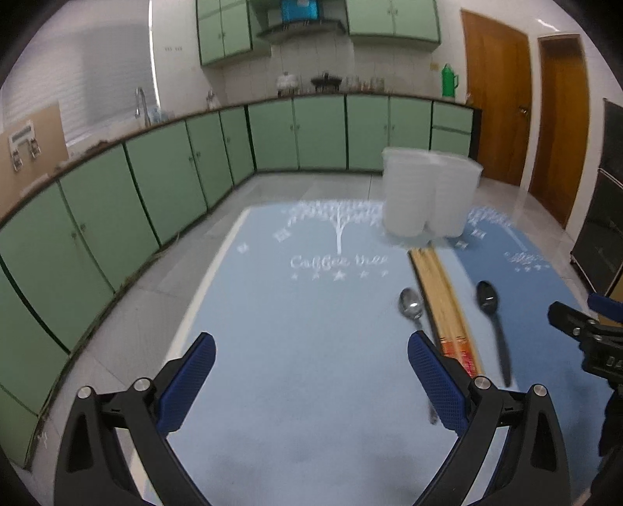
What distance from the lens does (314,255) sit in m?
0.33

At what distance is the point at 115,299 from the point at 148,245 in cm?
38.4

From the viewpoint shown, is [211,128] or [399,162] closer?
[399,162]

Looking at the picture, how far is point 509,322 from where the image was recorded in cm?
20.7

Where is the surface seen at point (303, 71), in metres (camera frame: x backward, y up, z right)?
(-1.922, 2.058, -0.084)

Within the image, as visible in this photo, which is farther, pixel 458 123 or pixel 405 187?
pixel 458 123

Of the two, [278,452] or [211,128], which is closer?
[278,452]

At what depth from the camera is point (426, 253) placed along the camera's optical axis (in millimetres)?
311

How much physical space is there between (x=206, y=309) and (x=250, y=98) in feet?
9.40

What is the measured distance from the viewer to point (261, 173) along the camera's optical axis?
232.4cm

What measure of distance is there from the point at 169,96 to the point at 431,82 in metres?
2.54

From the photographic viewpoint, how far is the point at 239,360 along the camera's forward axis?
0.21 metres

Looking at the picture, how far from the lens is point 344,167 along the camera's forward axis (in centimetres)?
206.6

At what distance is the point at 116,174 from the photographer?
2.838 ft

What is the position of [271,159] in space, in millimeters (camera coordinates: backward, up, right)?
(-2187, 1042, -391)

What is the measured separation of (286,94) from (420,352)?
2479mm

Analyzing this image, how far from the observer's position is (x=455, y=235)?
34.5cm

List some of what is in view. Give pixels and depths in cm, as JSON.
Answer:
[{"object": "black spoon", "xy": [487, 297], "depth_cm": 22.4}, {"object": "light blue mat", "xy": [303, 369], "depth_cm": 20.4}, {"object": "metal spoon", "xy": [410, 305], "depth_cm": 24.3}, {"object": "white two-compartment holder", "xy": [428, 195], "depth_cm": 30.9}]
